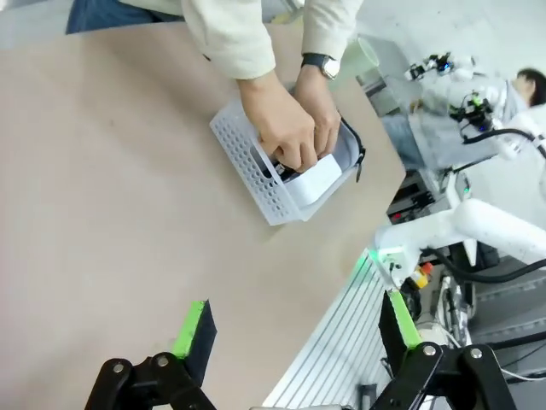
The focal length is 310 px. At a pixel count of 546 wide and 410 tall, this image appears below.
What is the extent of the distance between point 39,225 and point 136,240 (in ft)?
0.385

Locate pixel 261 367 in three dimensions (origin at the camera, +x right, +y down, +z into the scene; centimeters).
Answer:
(-1.6, 22.3, 40.0)

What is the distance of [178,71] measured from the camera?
0.461 meters

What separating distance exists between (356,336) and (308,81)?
672mm

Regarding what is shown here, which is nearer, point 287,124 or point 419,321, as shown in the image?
point 287,124

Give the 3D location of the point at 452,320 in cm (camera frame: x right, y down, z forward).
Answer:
(71.9, 44.5, 104.3)

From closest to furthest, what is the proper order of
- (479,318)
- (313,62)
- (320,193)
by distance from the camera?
(313,62) → (320,193) → (479,318)

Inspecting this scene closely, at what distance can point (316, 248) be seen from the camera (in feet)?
1.826

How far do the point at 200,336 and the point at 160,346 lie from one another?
24.9 centimetres

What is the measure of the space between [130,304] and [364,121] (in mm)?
832

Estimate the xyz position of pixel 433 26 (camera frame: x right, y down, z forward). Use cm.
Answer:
(138.6, -158.3, 208.9)

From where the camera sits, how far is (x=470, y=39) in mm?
1946

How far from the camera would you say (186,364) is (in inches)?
3.86

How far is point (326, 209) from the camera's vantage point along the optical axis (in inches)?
24.18

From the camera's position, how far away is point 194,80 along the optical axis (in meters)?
0.479

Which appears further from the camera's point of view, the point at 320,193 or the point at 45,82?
the point at 320,193

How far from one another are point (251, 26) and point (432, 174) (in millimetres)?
1918

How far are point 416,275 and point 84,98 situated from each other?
1.097 metres

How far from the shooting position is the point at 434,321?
947mm

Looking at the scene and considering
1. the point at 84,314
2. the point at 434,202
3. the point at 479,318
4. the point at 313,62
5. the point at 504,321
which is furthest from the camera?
the point at 479,318

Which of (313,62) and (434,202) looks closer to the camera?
(313,62)

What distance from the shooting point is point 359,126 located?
2.821ft

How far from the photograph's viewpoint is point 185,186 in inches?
16.11
